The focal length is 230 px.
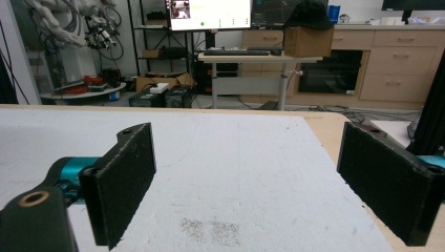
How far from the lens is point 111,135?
395 millimetres

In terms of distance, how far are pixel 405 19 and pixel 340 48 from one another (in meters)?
0.724

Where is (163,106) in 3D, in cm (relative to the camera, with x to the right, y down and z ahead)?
(-45.5, -14.7, 175.7)

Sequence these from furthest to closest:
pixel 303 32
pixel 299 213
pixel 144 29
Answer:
pixel 144 29 → pixel 303 32 → pixel 299 213

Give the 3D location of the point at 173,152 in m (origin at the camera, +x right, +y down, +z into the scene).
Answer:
(-0.072, 0.038, 0.337)

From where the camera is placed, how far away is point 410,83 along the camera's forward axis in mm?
2430

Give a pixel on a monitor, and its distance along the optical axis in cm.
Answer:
(210, 13), 169.0 cm

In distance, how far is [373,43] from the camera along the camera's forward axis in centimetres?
237.9

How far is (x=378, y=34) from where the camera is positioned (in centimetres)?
233.8

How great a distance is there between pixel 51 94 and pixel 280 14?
8.564ft

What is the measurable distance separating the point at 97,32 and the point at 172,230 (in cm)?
323.8

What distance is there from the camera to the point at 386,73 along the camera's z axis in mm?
2451

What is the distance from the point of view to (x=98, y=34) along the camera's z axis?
9.142 feet

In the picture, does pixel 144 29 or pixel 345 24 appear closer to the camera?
pixel 345 24

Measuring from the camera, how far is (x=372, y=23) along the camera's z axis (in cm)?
240.6

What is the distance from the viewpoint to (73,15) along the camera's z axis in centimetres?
261.8

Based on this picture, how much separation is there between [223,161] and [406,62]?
2.906m

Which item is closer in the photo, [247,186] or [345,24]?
[247,186]
